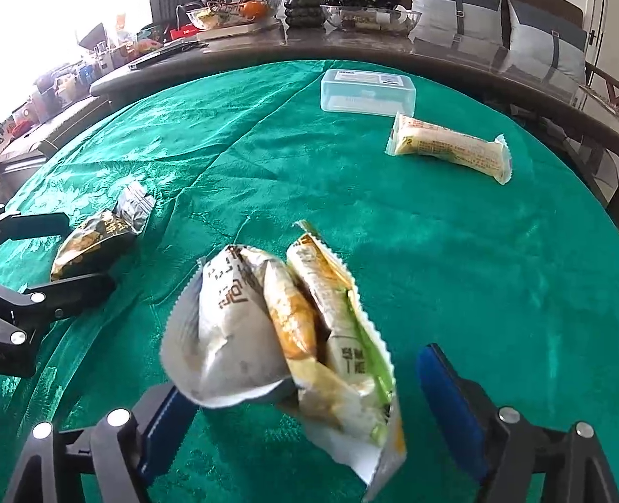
**Question:** Say the depth of point <408, 45>.
**Answer:** 42.9 cm

**Question:** How far would I have to move to get from point <304, 31> to point <408, 45> in a straight line?
**Answer:** 26.0 cm

**Question:** closer to camera: point <437, 136> or point <479, 53>?
**Answer:** point <437, 136>

